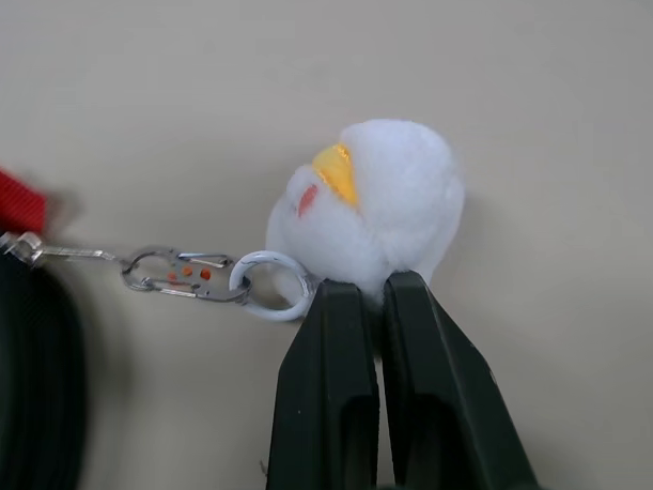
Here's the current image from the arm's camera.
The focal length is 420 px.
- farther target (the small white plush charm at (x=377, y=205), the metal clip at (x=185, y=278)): metal clip
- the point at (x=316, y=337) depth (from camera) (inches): 2.8
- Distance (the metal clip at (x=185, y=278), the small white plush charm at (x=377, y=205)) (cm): 6.0
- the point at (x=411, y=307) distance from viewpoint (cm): 7.5
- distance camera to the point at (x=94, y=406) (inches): 4.2
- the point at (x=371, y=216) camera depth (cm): 9.0
